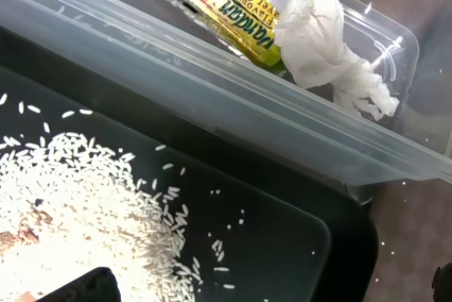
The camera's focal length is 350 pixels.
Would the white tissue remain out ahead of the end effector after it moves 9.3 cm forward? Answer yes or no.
yes
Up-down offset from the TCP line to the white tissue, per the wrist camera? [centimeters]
3.9 cm up
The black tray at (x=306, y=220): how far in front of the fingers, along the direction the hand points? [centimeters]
10.7 cm
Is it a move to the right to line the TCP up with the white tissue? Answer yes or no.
yes
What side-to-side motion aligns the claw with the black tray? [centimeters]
2.1 cm to the right
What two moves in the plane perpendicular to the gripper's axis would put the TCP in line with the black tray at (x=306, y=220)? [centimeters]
2.1 cm to the right; 5.5 cm down
